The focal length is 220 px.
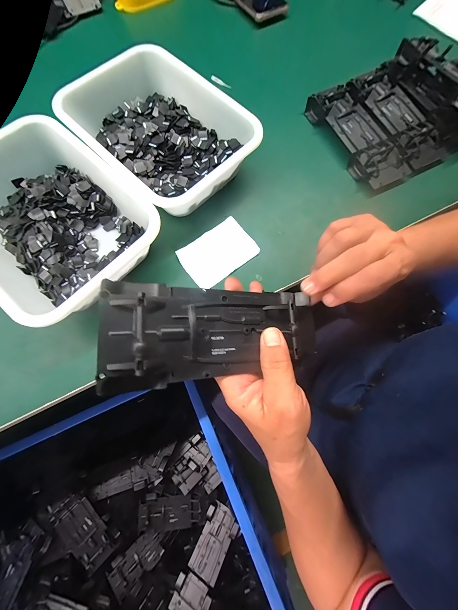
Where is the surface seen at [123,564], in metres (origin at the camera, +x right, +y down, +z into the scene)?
(-0.249, 0.614, 0.529)

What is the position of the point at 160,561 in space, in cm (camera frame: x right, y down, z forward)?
(-16.6, 62.4, 54.4)

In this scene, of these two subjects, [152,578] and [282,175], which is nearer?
[282,175]

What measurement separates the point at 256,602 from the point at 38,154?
95.3 centimetres

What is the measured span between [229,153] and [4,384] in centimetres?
41.4

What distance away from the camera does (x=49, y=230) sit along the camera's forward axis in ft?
0.944

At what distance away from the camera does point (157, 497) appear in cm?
57.5

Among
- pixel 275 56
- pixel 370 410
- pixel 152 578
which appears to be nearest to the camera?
pixel 370 410

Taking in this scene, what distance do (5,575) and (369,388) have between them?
0.792 metres

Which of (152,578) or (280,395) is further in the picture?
(152,578)

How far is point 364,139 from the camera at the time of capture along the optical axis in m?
0.348

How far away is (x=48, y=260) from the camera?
0.916 feet

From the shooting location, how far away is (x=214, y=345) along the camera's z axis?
17.3 cm

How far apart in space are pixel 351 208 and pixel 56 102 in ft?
1.415

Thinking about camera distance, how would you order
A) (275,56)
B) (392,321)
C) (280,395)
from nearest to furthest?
1. (280,395)
2. (275,56)
3. (392,321)

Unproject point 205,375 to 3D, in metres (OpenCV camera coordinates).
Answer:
(-0.017, 0.052, 0.164)

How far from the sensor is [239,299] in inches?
7.47

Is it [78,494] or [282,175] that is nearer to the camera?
[282,175]

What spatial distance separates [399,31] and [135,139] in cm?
62.0

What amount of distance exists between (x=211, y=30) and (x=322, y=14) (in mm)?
236

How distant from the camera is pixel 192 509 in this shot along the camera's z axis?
1.896 feet

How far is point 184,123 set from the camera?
344 millimetres

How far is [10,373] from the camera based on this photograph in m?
0.268
